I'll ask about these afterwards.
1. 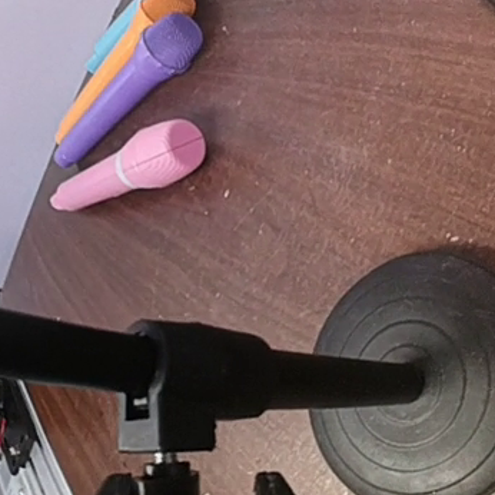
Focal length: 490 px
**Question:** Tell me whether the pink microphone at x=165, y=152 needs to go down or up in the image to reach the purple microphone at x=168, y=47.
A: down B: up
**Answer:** B: up

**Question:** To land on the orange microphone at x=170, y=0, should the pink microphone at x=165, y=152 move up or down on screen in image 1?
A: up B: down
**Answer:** A: up

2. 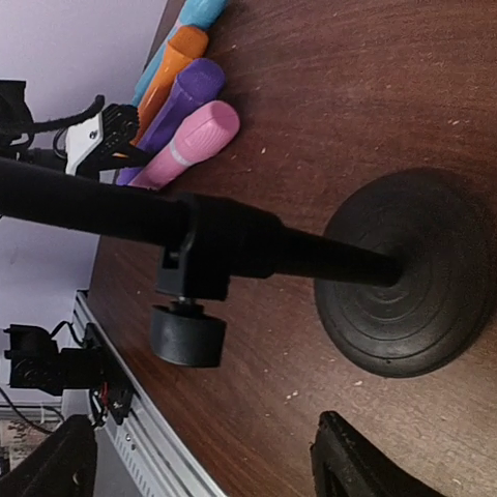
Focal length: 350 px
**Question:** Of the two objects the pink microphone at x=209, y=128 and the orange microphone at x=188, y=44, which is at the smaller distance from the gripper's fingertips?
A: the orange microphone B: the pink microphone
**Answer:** B: the pink microphone

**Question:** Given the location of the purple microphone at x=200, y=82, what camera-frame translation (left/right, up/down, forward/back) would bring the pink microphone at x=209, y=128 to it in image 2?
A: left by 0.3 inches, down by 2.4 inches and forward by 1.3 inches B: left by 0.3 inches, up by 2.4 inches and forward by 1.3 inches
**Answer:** B: left by 0.3 inches, up by 2.4 inches and forward by 1.3 inches

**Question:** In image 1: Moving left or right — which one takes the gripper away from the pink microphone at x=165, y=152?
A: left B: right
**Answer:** B: right

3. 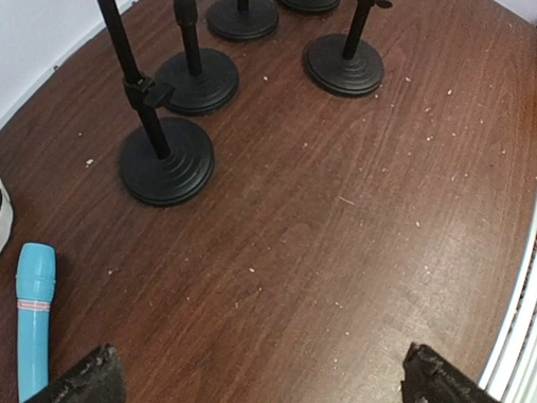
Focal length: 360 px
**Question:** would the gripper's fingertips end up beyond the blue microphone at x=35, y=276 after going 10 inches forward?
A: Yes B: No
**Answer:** A: Yes

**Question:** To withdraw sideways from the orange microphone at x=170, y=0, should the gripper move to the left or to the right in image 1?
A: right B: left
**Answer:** A: right

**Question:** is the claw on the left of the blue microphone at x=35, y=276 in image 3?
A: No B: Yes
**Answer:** A: No

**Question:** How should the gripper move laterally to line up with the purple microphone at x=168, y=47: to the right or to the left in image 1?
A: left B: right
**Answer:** A: left

